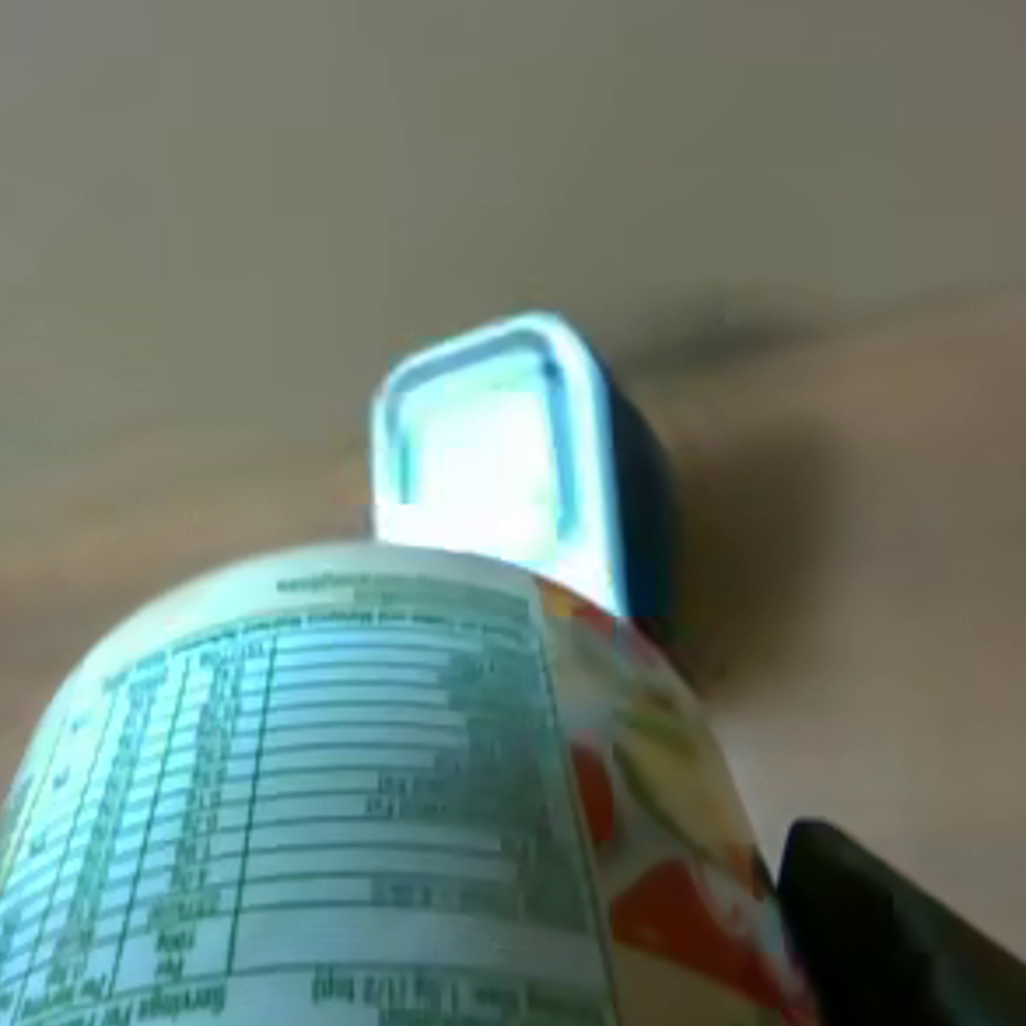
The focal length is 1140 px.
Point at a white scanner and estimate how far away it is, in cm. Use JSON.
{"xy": [516, 463], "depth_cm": 37.3}
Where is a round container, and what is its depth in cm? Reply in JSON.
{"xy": [316, 831], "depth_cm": 6.9}
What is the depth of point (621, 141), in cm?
37.5
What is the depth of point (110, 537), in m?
0.657
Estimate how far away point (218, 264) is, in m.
0.472
